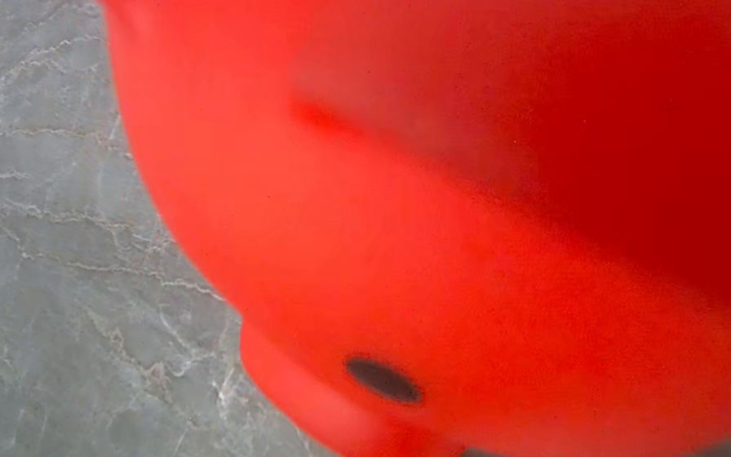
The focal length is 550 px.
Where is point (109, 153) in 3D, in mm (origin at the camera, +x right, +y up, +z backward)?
(-96, 25, -204)

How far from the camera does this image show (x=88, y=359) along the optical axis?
0.187m

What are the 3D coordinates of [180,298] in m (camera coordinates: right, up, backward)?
(-0.059, -0.021, -0.173)

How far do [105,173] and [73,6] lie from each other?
0.261ft

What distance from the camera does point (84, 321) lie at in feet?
0.630

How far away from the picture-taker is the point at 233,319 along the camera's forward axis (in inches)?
6.32

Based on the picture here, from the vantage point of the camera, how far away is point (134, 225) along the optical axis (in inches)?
7.49

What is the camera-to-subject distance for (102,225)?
198 millimetres

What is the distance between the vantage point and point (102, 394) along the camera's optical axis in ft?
0.591

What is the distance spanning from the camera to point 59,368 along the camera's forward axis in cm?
19.3

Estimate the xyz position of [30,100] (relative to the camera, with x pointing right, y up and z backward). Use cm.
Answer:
(-14.5, 5.0, -23.7)

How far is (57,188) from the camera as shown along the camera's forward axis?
215mm

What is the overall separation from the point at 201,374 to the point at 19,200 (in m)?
0.126

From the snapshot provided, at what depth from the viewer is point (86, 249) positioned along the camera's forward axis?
0.655 feet
